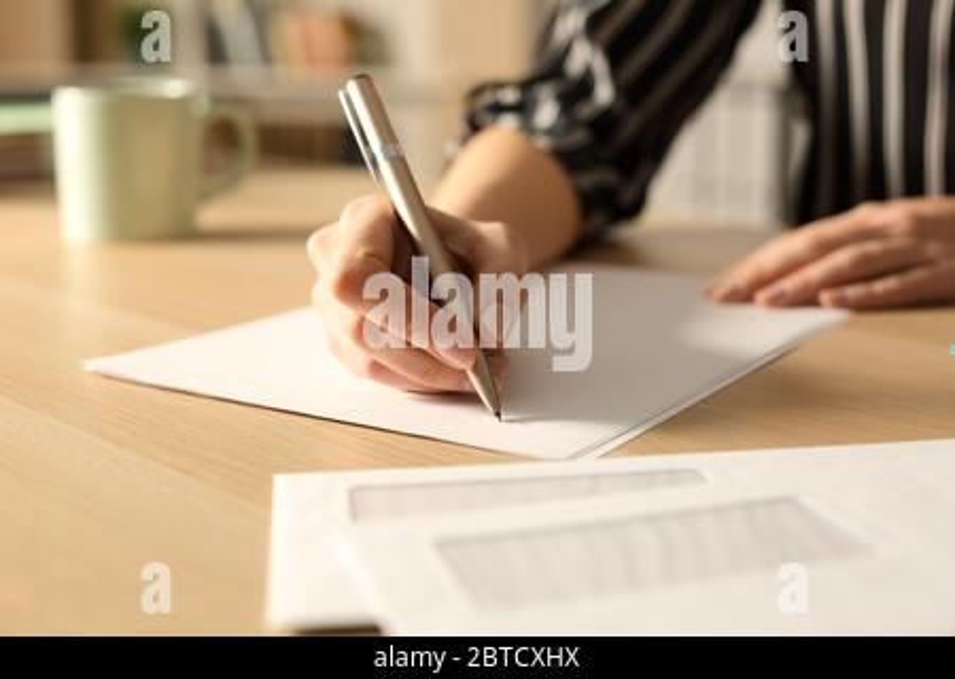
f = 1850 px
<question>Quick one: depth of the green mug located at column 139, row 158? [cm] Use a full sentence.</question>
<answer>The camera is separated from the green mug located at column 139, row 158 by 100.3cm.</answer>
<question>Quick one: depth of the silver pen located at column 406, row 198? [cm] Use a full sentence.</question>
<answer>The camera is separated from the silver pen located at column 406, row 198 by 68.8cm.</answer>
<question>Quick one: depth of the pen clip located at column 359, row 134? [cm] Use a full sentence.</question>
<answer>The camera is separated from the pen clip located at column 359, row 134 by 70.5cm.</answer>
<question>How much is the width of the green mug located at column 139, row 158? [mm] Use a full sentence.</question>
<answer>To fit around the green mug located at column 139, row 158, the fingers should spread 87mm.</answer>
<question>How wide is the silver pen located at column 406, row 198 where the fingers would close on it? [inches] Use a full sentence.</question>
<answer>From the image, the width of the silver pen located at column 406, row 198 is estimated at 0.4in.</answer>
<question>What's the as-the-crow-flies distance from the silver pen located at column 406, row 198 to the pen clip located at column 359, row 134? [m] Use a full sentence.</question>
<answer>The vector from the silver pen located at column 406, row 198 to the pen clip located at column 359, row 134 has a length of 0.036m.</answer>
